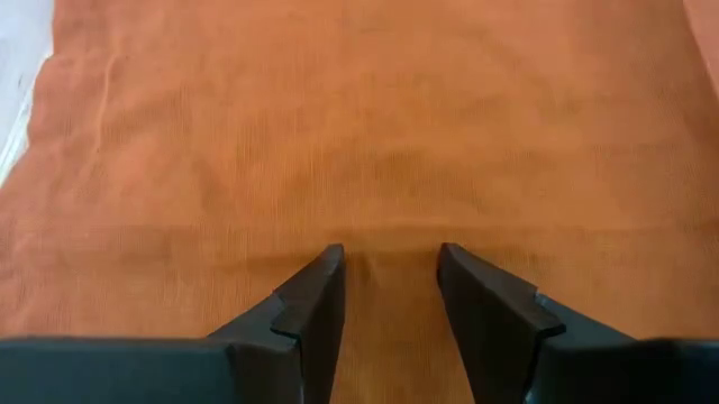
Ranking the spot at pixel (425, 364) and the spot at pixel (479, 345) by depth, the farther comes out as the spot at pixel (425, 364).
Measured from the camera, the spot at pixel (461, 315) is 9.7 centimeters away.
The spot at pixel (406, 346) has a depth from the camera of 10.7 centimeters.
